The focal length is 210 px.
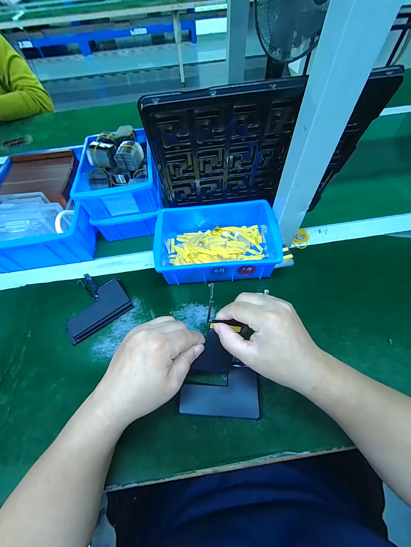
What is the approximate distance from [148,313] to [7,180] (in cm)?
44.1

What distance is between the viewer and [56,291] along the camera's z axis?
386mm

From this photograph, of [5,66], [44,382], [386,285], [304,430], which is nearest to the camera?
[304,430]

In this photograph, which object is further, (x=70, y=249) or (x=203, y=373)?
(x=70, y=249)

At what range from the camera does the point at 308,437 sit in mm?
256

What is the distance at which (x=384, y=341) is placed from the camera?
310 mm

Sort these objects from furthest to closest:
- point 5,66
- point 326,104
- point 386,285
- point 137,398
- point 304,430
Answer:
1. point 5,66
2. point 386,285
3. point 304,430
4. point 326,104
5. point 137,398

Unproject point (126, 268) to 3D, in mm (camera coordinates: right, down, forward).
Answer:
(-151, -10, 407)

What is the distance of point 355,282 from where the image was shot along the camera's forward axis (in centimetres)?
36.7

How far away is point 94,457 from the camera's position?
0.188m

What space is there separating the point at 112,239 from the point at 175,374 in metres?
0.328

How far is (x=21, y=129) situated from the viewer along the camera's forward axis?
75.3 centimetres

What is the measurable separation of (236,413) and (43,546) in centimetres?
19.7

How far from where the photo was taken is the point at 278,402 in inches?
10.90

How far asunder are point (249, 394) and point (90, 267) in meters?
0.347

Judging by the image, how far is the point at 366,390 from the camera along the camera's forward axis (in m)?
0.203

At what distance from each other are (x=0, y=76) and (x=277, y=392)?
1.332m

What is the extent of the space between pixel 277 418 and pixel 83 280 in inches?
14.74

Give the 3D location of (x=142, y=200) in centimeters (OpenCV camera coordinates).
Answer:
(-11.0, -12.7, 37.0)

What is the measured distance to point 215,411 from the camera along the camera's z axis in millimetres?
256

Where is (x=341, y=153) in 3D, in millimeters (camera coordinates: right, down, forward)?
(209, -185, 328)

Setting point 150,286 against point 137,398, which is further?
point 150,286
